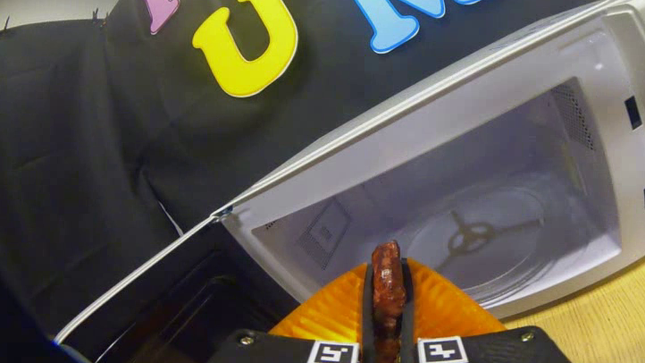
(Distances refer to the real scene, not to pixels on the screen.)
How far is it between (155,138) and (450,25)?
84.1cm

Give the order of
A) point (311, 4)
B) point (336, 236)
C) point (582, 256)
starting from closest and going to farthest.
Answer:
point (582, 256)
point (336, 236)
point (311, 4)

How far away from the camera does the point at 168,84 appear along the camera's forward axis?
0.726 meters

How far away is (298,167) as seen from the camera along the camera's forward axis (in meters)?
0.182

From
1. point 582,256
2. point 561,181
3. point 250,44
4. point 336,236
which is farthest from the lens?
point 250,44

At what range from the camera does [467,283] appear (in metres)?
0.244

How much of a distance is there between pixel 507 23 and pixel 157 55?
0.930 meters

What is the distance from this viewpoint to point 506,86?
112 mm

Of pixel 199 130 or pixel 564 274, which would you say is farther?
pixel 199 130

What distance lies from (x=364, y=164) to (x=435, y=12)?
0.463 m

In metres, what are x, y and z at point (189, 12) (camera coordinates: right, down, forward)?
(-0.422, -0.522, 0.652)

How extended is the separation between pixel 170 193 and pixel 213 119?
1.025 ft

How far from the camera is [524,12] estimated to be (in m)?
0.340

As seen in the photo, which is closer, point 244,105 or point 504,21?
point 504,21

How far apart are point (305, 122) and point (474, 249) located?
1.476 ft

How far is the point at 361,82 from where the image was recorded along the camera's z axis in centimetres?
53.6

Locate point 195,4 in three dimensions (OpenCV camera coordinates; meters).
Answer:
(-0.408, -0.549, 0.639)

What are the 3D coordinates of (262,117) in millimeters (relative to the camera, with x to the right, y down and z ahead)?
(-142, -162, 647)

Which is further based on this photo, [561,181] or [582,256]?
[561,181]

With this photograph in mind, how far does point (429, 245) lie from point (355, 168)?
0.745ft

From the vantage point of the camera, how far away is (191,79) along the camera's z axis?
2.272 feet

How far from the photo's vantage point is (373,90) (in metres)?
0.532

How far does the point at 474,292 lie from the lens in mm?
228
